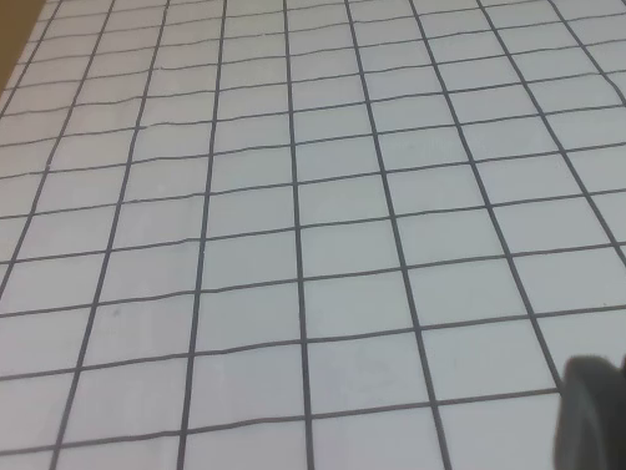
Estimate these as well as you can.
How far does the camera sit from point (132, 256), in centimetres? Tell me briefly. Close to 36.7 cm.
Estimate how far point (69, 345) lies from point (423, 57) in the physical scene. Answer in centimetres. Tell me briefly. Looks like 29.5 cm.
How far is point (188, 397) from where the picture was taken, in centimetres? Answer in a sentence. Point (188, 397) sits about 29.3 cm away.
please estimate depth for point (481, 256)
Answer in centimetres. Answer in a sentence. Its depth is about 33.8 cm.
Work out how far point (423, 57) is from the camera's viewpoint. Answer in centimetres. Tell me briefly. Approximately 49.6 cm.
How far from the camera would you say point (69, 345) is, in centimetres? Answer in a sentence. Point (69, 345) sits about 32.4 cm away.
